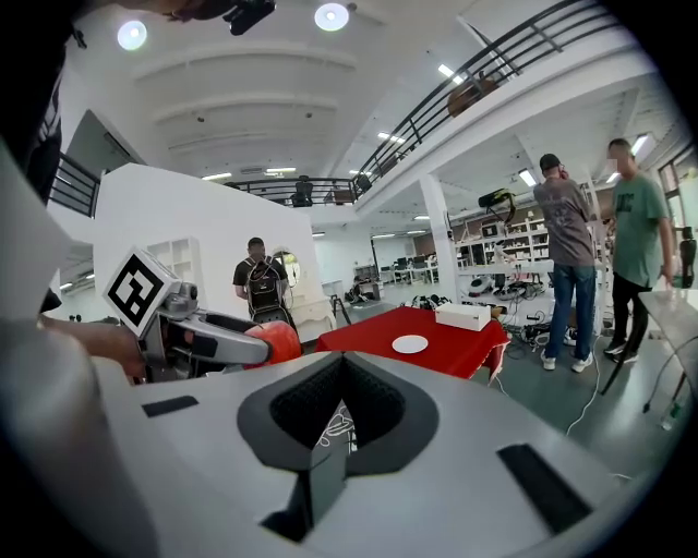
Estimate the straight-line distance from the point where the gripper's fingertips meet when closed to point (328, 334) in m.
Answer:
0.952

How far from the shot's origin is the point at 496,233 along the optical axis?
1.759 meters

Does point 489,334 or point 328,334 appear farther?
point 328,334

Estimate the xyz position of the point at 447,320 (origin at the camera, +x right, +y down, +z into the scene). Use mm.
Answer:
(507, 239, 750)

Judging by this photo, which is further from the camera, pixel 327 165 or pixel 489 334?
pixel 327 165

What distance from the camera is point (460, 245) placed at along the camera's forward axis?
216.3cm

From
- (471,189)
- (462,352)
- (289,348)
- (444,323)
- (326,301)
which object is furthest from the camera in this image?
(471,189)

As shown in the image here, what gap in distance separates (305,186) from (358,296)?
349.0 centimetres

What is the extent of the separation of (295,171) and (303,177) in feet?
9.696

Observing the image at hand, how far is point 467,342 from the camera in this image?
555 mm

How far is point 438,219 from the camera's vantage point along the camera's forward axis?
2.341m

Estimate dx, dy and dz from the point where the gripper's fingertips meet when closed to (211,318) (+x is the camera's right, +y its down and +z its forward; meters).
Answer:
(-0.177, 0.007, 0.073)

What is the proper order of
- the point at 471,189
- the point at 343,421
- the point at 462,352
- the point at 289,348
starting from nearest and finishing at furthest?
the point at 289,348 → the point at 462,352 → the point at 343,421 → the point at 471,189

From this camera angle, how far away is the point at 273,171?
19.349 ft

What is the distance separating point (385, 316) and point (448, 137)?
256.4cm

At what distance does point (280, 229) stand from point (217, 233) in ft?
3.078

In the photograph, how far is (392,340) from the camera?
762 mm

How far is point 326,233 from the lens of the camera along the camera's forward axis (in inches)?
212.52

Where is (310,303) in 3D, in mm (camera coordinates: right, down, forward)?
(-490, 378, 2068)

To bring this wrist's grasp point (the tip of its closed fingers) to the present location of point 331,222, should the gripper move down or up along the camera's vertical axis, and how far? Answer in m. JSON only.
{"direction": "up", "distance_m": 1.402}

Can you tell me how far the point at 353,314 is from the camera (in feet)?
13.068

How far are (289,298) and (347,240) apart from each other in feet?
12.328

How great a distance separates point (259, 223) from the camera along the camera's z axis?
2.228 m

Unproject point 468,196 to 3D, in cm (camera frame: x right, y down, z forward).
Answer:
(357.4, -231.0, 400.5)

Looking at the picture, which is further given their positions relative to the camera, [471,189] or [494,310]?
[471,189]

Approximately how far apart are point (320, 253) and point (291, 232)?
9.369 feet

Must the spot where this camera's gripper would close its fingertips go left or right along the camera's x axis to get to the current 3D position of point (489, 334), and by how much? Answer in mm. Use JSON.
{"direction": "right", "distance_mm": 638}
